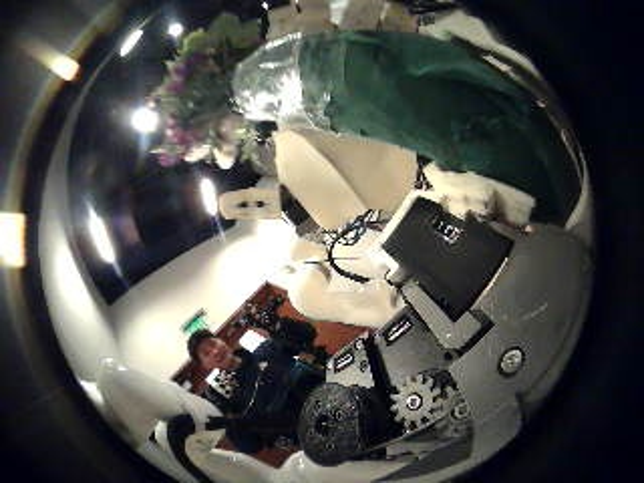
Query: Looking at this photo, would you say point <248, 228> is nearer to the camera than point <184, 218>? Write 1 for yes and 0 for no.
Result: 0
Query: How far is point <242, 226> from me, looking through this camera? In metres, please. Reply in plain English.
Result: The camera is 2.87m from point <242, 226>.
Query: What's the depth of point <236, 256> in this frame? In metres, please. Reply in plain English.
Result: It's roughly 2.12m from the lens.
Query: What's the depth of point <371, 318> in this frame? In metres, please. Reply in plain English.
Result: 0.36m.
Query: Give me the direct distance from point <242, 226> to point <310, 276>. In metres, please. Reply in plain English.
Result: 2.90m
Query: Quick one: depth of point <389, 298>? In metres, please. Reply in plain English.
Result: 0.36m or so.
Query: What's the straight distance from point <371, 318> over to point <389, 298>? In metres, please. Reply in plain English.
Result: Around 0.07m, point to point.
